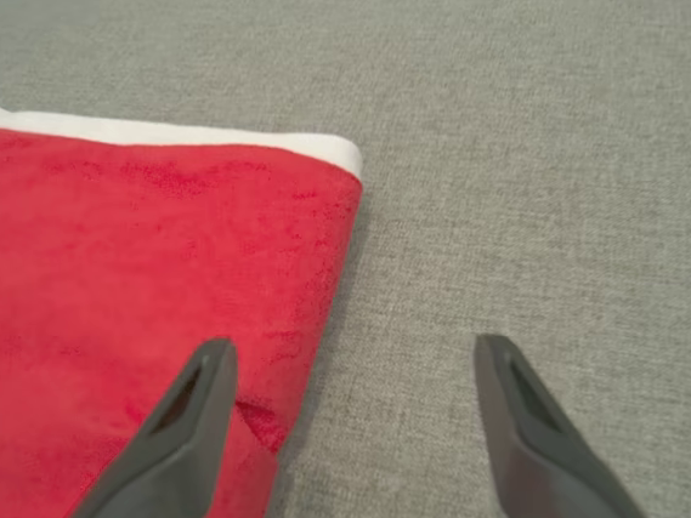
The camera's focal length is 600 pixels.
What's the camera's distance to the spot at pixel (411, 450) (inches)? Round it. Maybe 6 in.
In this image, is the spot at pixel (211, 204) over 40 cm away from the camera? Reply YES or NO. NO
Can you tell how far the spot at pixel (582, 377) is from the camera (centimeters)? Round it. 15 cm, roughly.
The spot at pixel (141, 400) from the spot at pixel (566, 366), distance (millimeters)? 106 mm or so.
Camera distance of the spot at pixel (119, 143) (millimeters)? Somewhere near 183 mm.
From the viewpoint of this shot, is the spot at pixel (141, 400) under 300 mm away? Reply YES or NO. YES
